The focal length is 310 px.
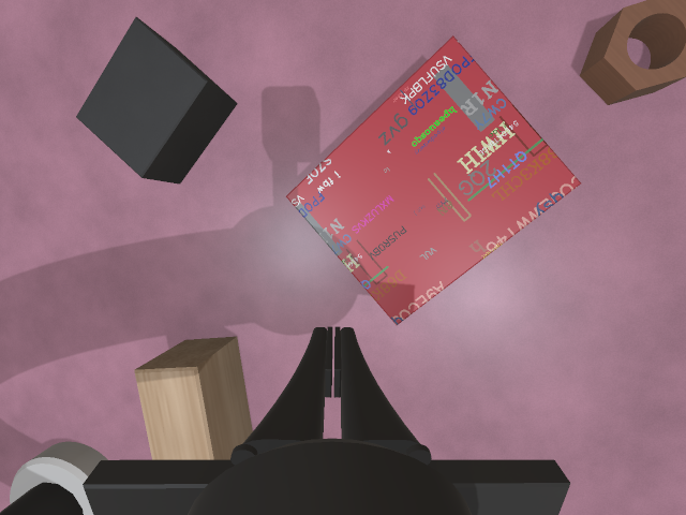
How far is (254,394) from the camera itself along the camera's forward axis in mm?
225

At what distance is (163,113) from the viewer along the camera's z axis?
0.173 metres

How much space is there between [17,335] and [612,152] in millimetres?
437

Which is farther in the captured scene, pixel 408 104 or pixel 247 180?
pixel 247 180

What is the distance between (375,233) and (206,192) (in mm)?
126

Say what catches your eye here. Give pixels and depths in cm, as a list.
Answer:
- box (431, 184): 15.1 cm
- nut (659, 40): 15.7 cm
- block (195, 400): 17.6 cm

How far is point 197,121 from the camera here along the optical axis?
18.4cm

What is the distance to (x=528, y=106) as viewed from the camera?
176mm

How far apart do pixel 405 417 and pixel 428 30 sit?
0.240 metres

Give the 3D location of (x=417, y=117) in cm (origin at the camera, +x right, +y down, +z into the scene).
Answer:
(3.6, -6.7, 14.9)

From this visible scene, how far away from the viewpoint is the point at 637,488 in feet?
0.631

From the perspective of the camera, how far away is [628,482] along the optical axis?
19.3 centimetres

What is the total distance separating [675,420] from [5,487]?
51.3 centimetres

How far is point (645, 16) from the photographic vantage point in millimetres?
146

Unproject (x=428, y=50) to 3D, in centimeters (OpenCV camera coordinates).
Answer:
(4.9, -11.9, 18.0)

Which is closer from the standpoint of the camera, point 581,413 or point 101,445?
point 581,413

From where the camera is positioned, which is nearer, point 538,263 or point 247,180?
point 538,263

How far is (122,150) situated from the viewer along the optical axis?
0.589 ft
